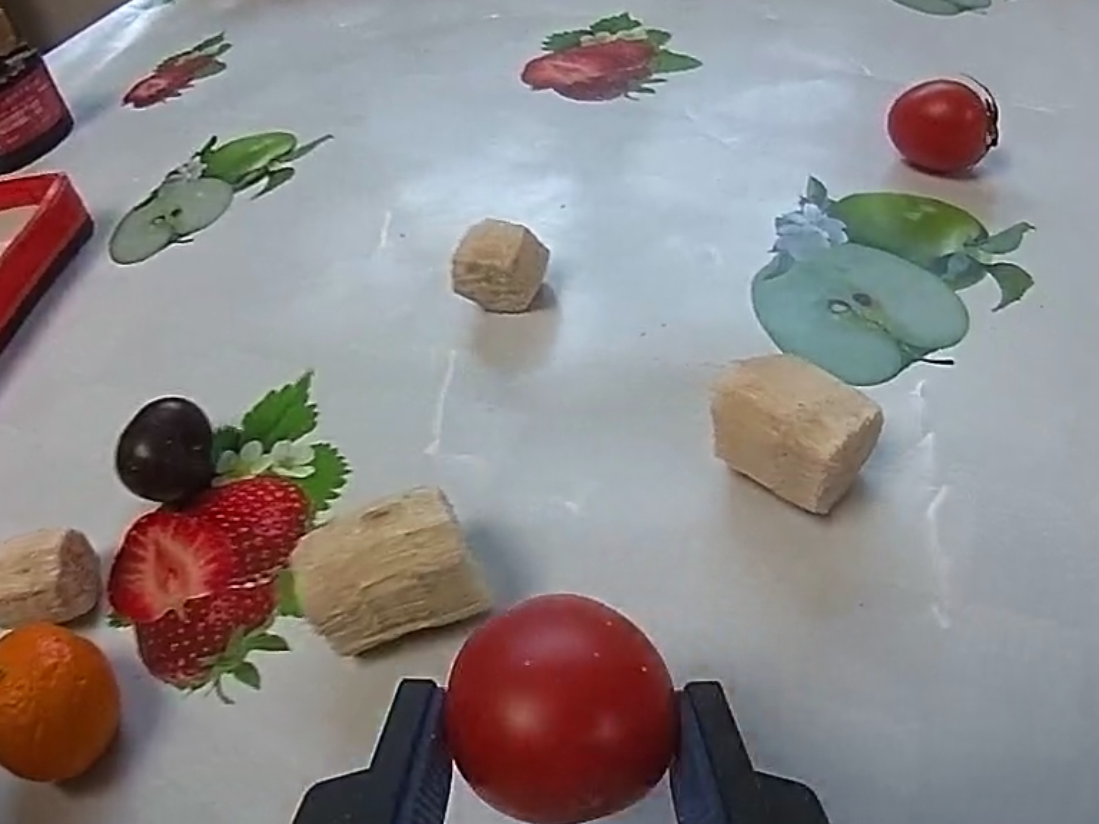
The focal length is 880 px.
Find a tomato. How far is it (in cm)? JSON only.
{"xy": [558, 698], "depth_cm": 11.0}
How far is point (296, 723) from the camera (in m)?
0.177
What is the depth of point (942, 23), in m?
0.336
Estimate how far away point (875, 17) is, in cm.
34.4
